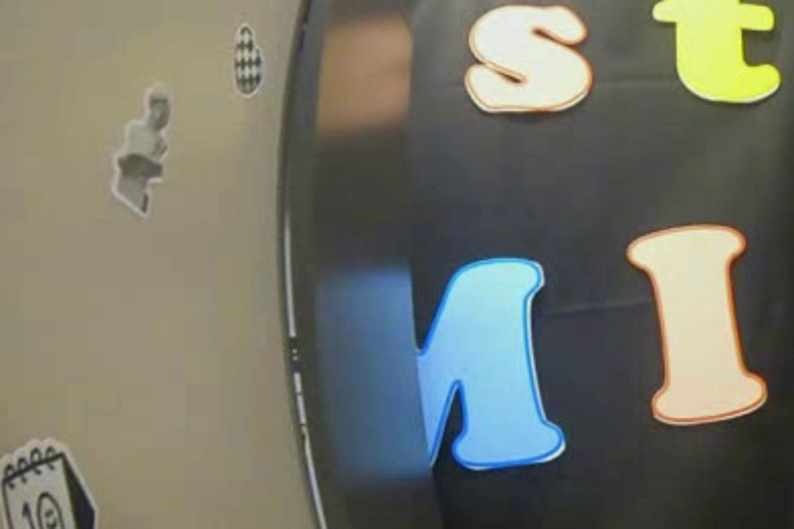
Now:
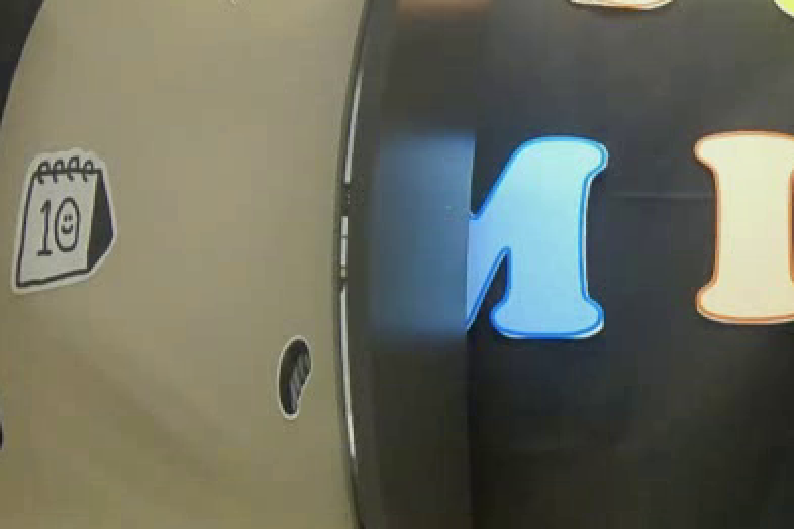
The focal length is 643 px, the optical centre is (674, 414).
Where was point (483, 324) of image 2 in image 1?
[447, 459]
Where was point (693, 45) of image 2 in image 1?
[611, 141]
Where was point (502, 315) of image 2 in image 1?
[464, 449]
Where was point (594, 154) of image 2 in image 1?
[530, 272]
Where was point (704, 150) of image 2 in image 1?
[636, 253]
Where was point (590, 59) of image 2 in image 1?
[511, 170]
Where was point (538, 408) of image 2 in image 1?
out of view
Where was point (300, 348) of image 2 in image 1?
out of view
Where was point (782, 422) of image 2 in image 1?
[755, 508]
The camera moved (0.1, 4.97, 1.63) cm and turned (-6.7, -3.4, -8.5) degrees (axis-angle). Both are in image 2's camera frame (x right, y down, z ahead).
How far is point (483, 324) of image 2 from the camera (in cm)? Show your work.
In image 1: (447, 459)
Lens distortion: too large to triangulate
Depth by eye ≈ 78.7 cm
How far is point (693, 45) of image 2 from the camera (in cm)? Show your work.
In image 1: (611, 141)
Lens distortion: too large to triangulate
Depth by eye ≈ 73.9 cm
